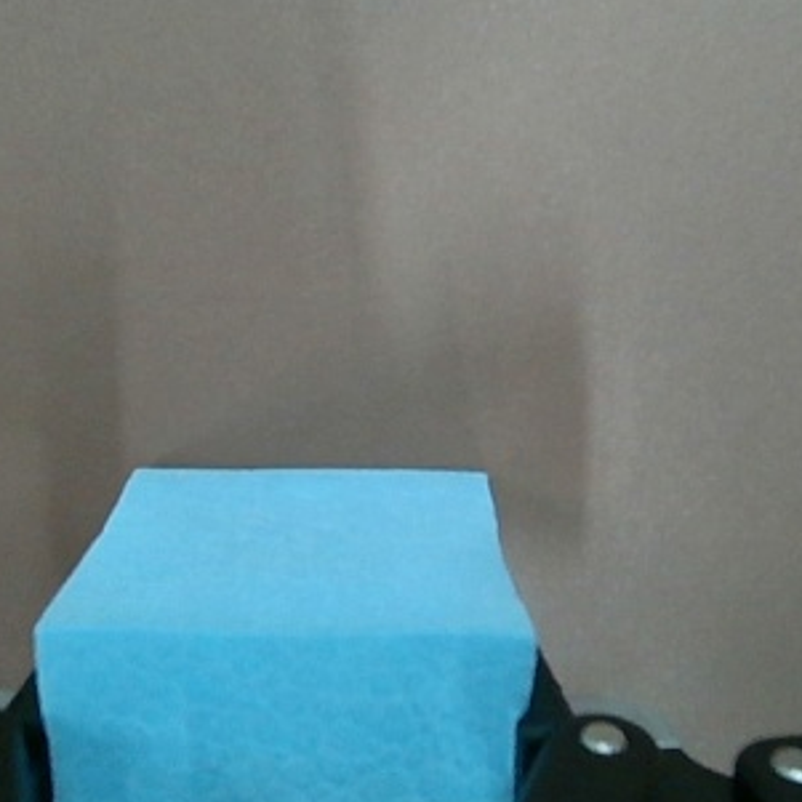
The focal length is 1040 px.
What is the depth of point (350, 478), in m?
0.167
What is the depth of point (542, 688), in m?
0.117
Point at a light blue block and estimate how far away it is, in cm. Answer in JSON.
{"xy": [286, 662], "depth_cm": 11.0}
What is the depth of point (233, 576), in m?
0.124
